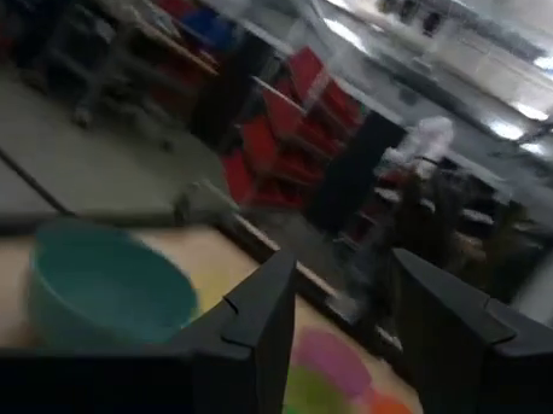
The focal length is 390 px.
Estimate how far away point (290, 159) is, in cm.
338.7
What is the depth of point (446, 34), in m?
3.98
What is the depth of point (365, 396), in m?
0.53
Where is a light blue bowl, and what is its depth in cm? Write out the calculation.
Pixel: (111, 297)
Opposite edges: (28, 285), (191, 285)
Apparent size = 191 − 28 = 163 px
True size ≈ 14.5 cm
Depth = focal length × true size / apparent size = 390 × 14.5 / 163 = 34.7 cm
